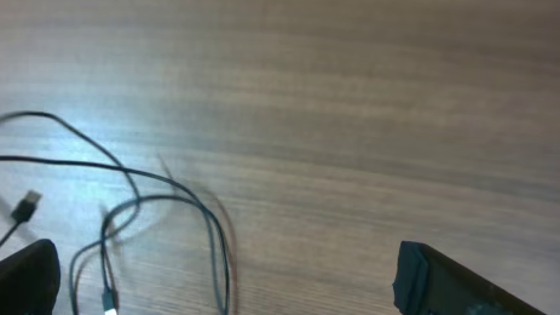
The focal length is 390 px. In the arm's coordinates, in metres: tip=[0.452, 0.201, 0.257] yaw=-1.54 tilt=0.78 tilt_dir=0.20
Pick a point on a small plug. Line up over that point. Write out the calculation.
Small plug: pixel (23, 212)
Spot straight below the gripper: (284, 257)
Offset right in the image ≈ -0.267 m
Offset up in the image ≈ 0.040 m
Image right, in the arm's axes = (cos(yaw), sin(yaw)) = (cos(-1.54), sin(-1.54)) = (0.031, -1.000)
Image up, in the arm's axes = (-sin(yaw), cos(yaw)) = (1.000, 0.031)
Move = offset right · image right + offset up · image up = -0.267 · (0.031, -1.000) + 0.040 · (1.000, 0.031) = (0.032, 0.268) m
Target = tip + move = (0.452, 0.201) + (0.032, 0.268) = (0.484, 0.469) m
Distance to move = √(0.032² + 0.268²) = 0.270 m
Already lined up (within 0.02 m)? 0.270 ≥ 0.02, so no
